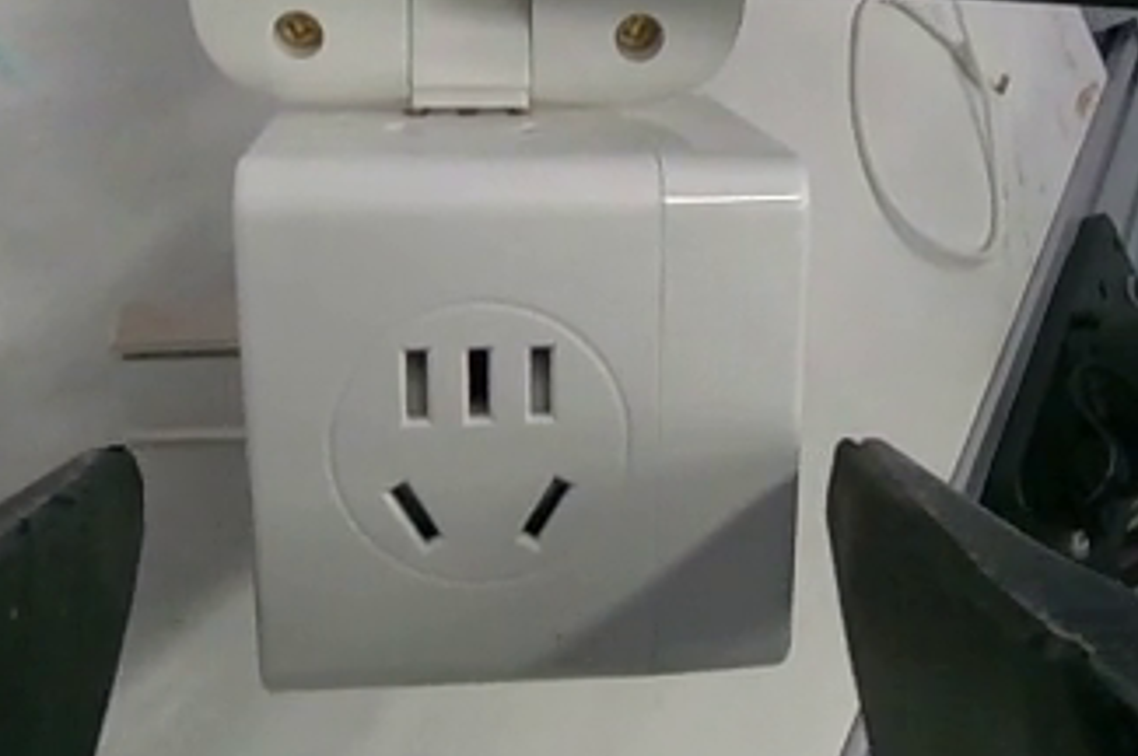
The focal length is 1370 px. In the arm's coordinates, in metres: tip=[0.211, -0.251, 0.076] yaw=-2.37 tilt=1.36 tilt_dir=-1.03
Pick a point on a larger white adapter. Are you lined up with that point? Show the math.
Larger white adapter: at (523, 323)
Going straight down, the gripper lands at: (490, 463)
Gap right in the image ≈ -0.011 m (measured parallel to the ground, though from here the point appears right of the landing spot)
Gap up in the image ≈ 0.008 m
Image right, in the arm's axes = (cos(yaw), sin(yaw)) = (cos(-2.37), sin(-2.37)) = (-0.717, -0.697)
Image up, in the arm's axes = (-sin(yaw), cos(yaw)) = (0.697, -0.717)
Move = gap right · image right + gap up · image up = -0.011 · (-0.717, -0.697) + 0.008 · (0.697, -0.717) = (0.013, 0.002) m
Target = tip + move = (0.211, -0.251) + (0.013, 0.002) = (0.224, -0.249) m
Length of the move = √(0.013² + 0.002²) = 0.013 m
Lined up (within 0.02 m)? 0.013 < 0.02, so yes
